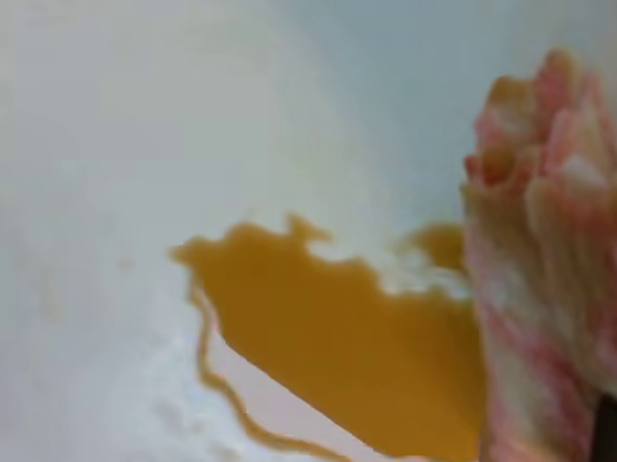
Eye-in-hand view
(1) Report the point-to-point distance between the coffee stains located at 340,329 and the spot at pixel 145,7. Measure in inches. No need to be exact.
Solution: 4 in
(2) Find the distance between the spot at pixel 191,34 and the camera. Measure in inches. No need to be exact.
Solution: 8 in
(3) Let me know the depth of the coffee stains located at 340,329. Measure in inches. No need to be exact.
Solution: 8 in
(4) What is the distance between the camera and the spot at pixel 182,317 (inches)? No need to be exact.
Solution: 9 in
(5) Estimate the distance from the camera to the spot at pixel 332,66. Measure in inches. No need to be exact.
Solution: 7 in
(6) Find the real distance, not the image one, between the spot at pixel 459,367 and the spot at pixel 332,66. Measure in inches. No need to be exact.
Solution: 3 in
